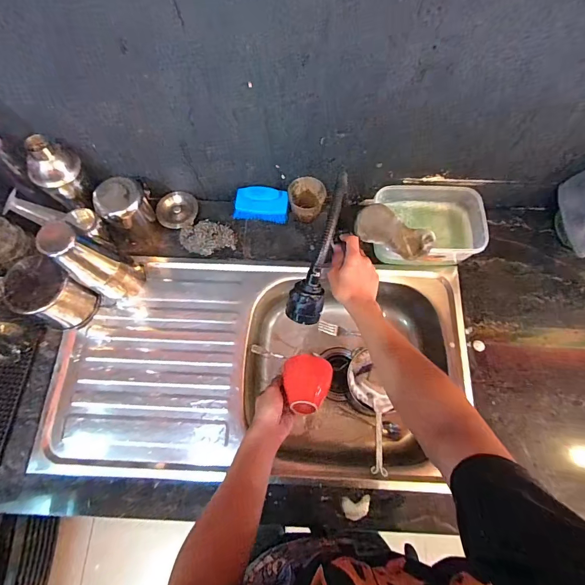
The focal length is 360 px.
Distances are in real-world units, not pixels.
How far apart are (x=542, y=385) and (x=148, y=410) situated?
2.292 feet

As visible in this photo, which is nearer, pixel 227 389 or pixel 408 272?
pixel 227 389

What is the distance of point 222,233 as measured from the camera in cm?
72.1

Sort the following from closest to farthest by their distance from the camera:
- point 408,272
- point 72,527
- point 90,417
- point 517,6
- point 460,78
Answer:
point 517,6 → point 460,78 → point 90,417 → point 408,272 → point 72,527

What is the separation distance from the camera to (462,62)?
18.95 inches

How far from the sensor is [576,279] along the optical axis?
71.0 centimetres

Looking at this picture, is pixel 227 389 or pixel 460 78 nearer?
pixel 460 78

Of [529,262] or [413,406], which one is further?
[529,262]

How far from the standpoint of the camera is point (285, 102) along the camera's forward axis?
1.819 ft

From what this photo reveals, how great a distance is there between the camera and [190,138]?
64.5 cm

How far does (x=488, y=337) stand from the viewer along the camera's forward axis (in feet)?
2.231

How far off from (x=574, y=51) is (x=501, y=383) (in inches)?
19.97

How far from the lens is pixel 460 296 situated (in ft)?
2.280

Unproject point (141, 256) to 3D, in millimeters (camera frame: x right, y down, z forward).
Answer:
(-325, -77, 783)

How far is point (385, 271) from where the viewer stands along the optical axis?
2.399 feet

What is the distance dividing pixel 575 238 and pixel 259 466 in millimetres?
679

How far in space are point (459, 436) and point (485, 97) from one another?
48.0 cm

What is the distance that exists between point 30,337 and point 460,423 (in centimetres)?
72.4

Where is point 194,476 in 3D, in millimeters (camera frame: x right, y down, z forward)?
(-163, 305, 604)

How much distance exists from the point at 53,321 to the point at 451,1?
777 millimetres

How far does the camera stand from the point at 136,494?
59.0 cm

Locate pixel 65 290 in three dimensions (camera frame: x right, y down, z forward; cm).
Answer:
(-39.0, -0.3, 62.5)

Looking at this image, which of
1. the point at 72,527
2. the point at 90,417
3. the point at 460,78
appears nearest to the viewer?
the point at 460,78
